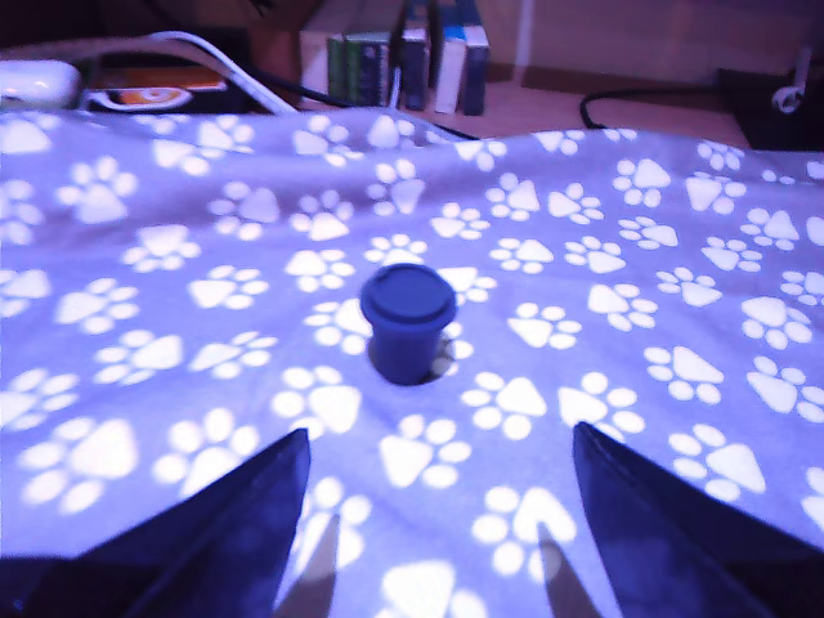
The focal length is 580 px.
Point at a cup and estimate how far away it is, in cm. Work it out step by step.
Location: (407, 301)
Edges: (408, 264), (408, 384)
Apparent size = 384 - 264 = 120 px
True size: about 4.7 cm
Distance from the camera = focal length * true size / apparent size = 580 * 4.7 / 120 = 22.7 cm
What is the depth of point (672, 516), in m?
0.085
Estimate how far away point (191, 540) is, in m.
0.082
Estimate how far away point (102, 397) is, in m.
0.212
